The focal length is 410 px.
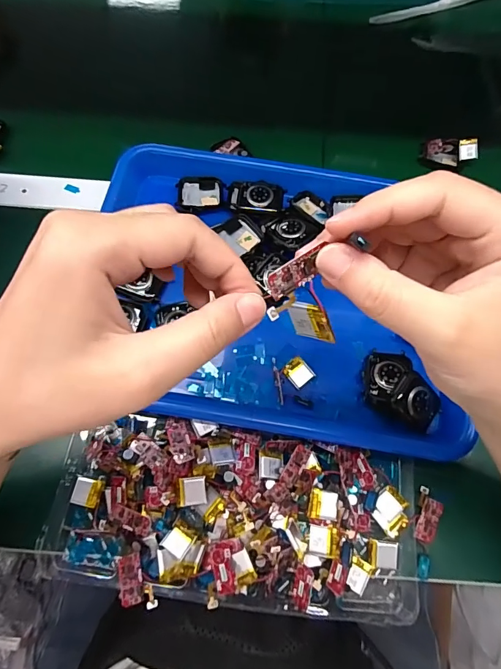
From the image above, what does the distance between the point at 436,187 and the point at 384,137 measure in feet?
3.150

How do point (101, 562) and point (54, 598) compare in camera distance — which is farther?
point (54, 598)

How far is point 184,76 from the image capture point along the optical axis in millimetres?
871

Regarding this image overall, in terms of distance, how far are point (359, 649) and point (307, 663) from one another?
0.200ft

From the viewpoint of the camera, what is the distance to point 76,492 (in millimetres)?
313

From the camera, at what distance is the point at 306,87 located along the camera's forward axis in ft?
3.081

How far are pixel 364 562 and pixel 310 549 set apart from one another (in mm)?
40

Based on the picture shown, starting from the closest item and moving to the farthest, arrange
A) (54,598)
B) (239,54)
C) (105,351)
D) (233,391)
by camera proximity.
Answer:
(105,351)
(233,391)
(54,598)
(239,54)

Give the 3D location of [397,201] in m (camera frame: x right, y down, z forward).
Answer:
(0.053, -0.048, 0.142)

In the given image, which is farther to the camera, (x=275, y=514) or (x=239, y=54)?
(x=239, y=54)

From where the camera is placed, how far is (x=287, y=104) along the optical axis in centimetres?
95.9

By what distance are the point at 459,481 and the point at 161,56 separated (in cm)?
93.2

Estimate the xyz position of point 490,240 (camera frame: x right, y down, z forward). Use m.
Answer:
(0.088, -0.035, 0.146)

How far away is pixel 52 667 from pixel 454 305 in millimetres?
547

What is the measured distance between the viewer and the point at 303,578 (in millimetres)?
286

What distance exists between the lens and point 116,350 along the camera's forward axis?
0.447 feet

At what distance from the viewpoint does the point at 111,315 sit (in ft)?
0.445

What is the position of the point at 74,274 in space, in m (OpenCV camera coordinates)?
(-0.053, -0.019, 0.124)

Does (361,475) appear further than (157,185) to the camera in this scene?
No

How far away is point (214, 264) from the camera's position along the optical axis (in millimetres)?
153

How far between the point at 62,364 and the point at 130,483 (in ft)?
0.655

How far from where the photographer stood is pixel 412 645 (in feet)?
1.542

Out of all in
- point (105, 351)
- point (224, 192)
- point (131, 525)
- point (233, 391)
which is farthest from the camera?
point (224, 192)
